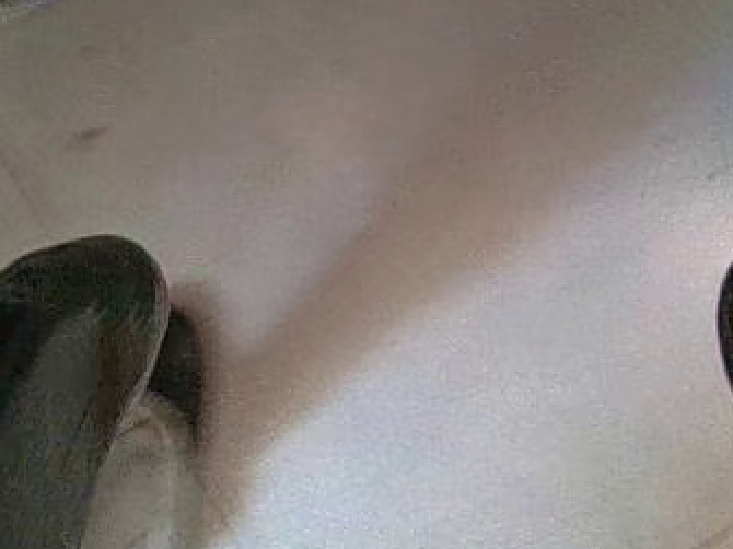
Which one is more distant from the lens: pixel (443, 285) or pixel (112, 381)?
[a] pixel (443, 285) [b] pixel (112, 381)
a
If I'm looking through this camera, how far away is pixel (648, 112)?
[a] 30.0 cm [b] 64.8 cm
b
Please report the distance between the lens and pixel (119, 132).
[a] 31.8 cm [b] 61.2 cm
b
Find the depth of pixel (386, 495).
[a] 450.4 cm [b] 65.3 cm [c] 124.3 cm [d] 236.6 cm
b
